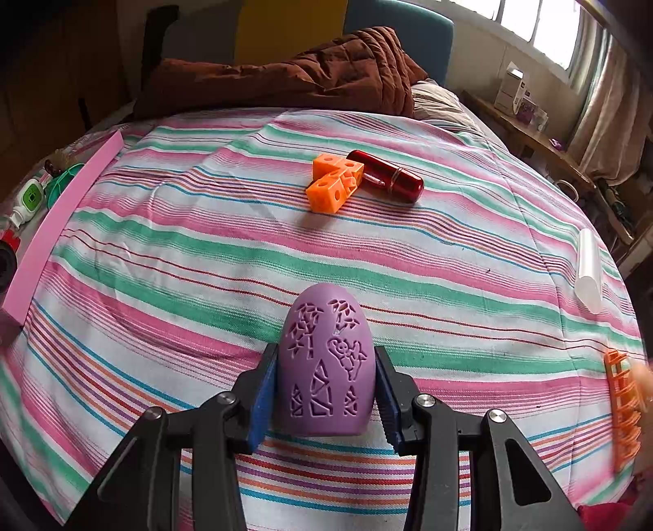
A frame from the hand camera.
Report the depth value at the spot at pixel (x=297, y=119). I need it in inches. about 10.4 inches
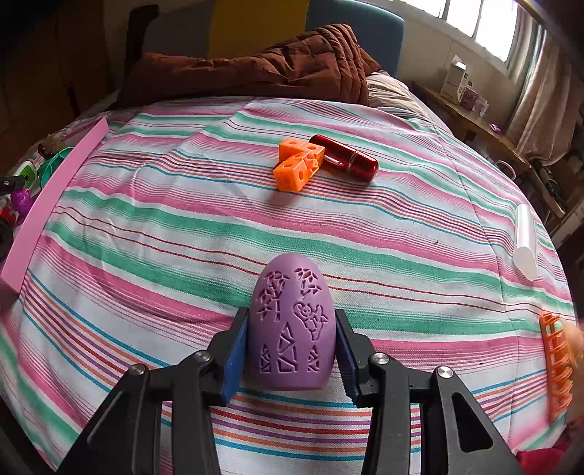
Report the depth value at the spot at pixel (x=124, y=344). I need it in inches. about 3.9 inches
